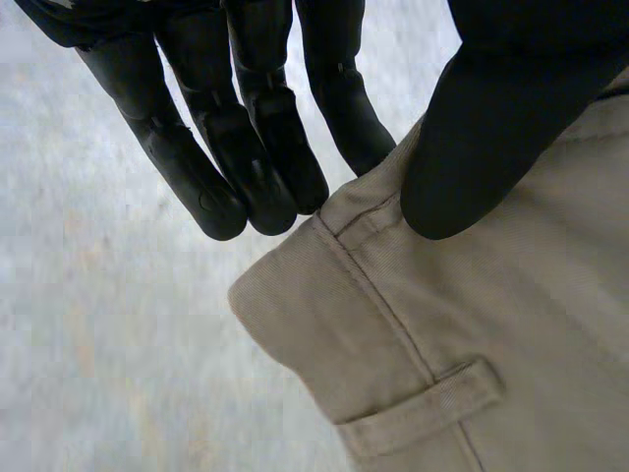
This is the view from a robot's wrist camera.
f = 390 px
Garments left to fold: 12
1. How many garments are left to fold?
12 garments
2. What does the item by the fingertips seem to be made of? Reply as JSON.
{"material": "fabric"}
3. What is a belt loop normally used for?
It holds a belt in place around the waist.
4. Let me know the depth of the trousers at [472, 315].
13.7cm
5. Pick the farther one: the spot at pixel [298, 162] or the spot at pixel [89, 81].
The spot at pixel [89, 81]
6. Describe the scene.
A black robotic hand reaches in from the top of the view, with its fingers and thumb around the edge of a brownish-khaki garment. The garment has visible seams and a fabric loop, and it lies over a pale, mottled surface that looks out of focus.
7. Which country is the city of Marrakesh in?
Morocco
